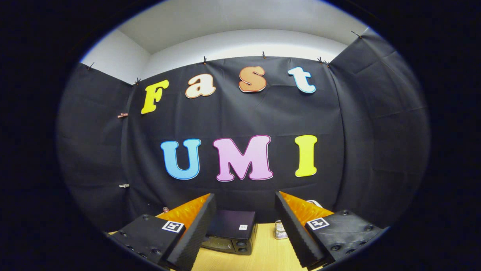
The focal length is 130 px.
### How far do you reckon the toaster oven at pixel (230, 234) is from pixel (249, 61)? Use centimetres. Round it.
131cm.

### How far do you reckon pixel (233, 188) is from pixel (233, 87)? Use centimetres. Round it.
81cm.

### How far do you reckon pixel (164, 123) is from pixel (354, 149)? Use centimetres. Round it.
150cm.

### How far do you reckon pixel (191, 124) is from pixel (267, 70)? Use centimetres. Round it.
78cm.

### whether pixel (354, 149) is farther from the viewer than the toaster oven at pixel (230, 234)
Yes.

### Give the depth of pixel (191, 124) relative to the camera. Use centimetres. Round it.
87cm.

